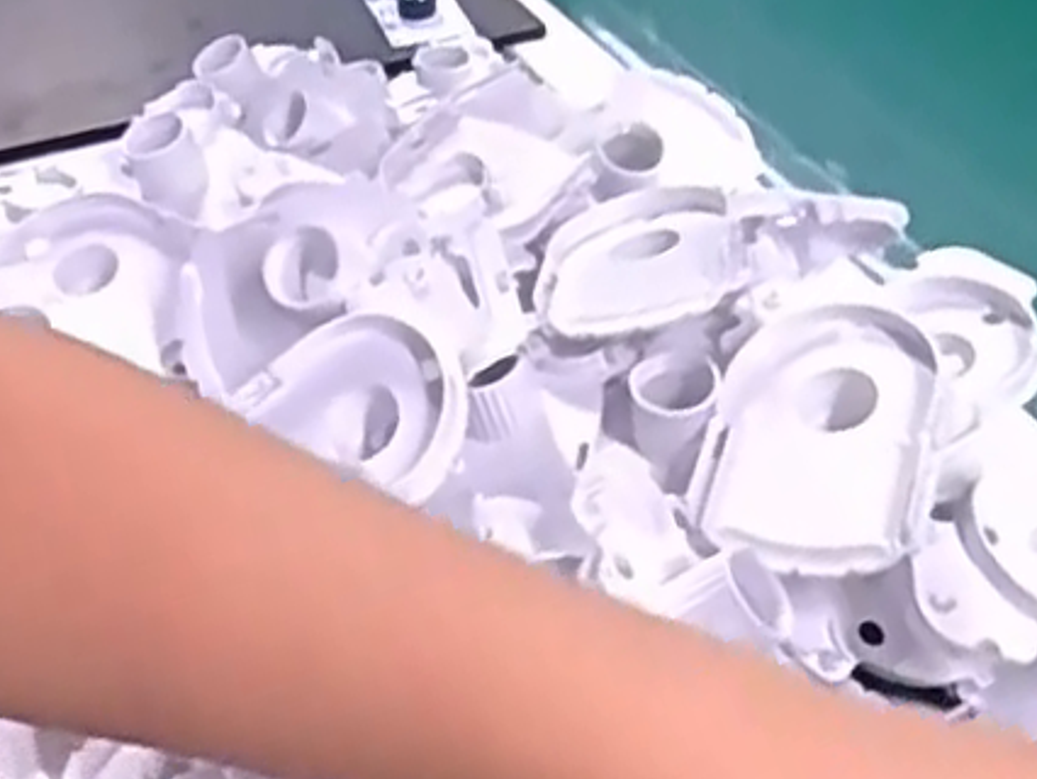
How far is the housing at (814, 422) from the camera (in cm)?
44.3
